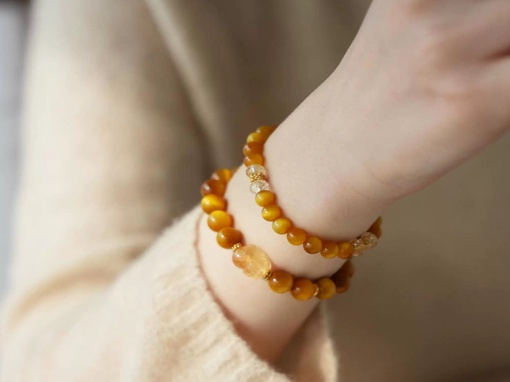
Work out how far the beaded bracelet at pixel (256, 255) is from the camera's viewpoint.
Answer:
Roughly 30.2 centimeters.
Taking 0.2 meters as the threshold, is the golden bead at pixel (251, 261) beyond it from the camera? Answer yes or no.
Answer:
Yes.
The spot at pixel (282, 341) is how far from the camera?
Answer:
Roughly 33.8 centimeters.
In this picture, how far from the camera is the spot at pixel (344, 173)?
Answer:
Roughly 27.7 centimeters.
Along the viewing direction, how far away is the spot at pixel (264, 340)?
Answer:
Roughly 33.4 centimeters.
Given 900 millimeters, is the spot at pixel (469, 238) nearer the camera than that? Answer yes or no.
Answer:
Yes.
